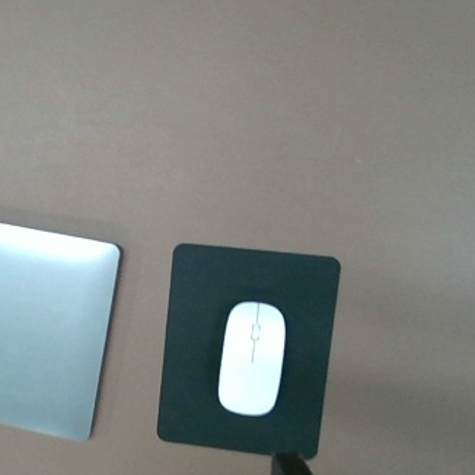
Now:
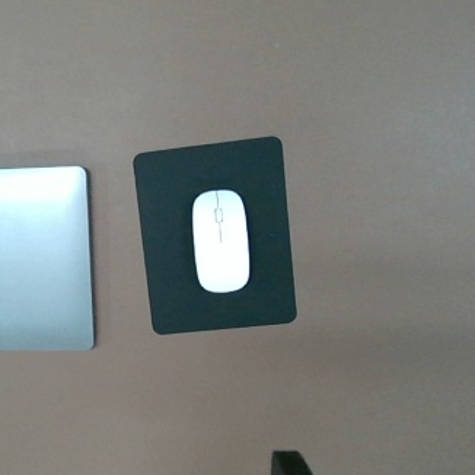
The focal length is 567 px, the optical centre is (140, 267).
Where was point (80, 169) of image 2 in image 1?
[114, 247]
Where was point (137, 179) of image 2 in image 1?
[174, 271]
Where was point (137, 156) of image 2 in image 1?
[179, 246]
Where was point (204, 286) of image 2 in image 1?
[223, 402]
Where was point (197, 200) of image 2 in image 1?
[235, 309]
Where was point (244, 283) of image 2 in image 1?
[267, 409]
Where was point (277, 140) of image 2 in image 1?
[336, 262]
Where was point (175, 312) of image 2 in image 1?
[185, 421]
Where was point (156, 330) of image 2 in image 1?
[160, 435]
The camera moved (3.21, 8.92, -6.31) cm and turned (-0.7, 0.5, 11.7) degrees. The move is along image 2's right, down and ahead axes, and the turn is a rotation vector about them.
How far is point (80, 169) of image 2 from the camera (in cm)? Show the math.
Match in image 1: (114, 247)
Lens distortion: small
Corrected for the turn = (114, 247) rotated by (0.7, -0.5, -11.7) degrees = (105, 246)
Shift in y = 246 - 169 = 77 px
Pixels from centre = 246 - 267 = -21 px
Depth = (focal length * move down - pixels from centre * move ahead) / shift = (567 * 8.92 - (-21) * (-6.31)) / 77 = (5057.64 - 132.51) / 77 = 4925.13 / 77 = 64.0 cm
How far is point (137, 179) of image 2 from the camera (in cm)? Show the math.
Match in image 1: (174, 271)
Lens distortion: small
Corrected for the turn = (174, 271) rotated by (0.7, -0.5, -11.7) degrees = (168, 258)
Shift in y = 258 - 179 = 79 px
Pixels from centre = 258 - 267 = -9 px
Depth = (focal length * move down - pixels from centre * move ahead) / shift = (567 * 8.92 - (-9) * (-6.31)) / 79 = (5057.64 - 56.79) / 79 = 5000.85 / 79 = 63.3 cm
